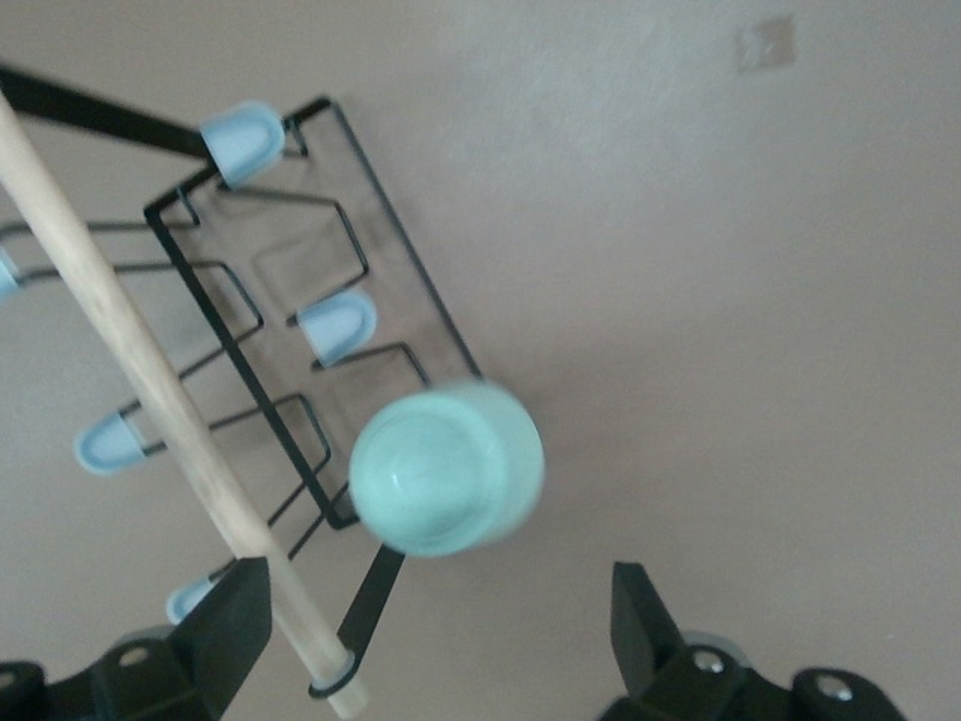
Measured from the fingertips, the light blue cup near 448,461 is 7 centimeters away.
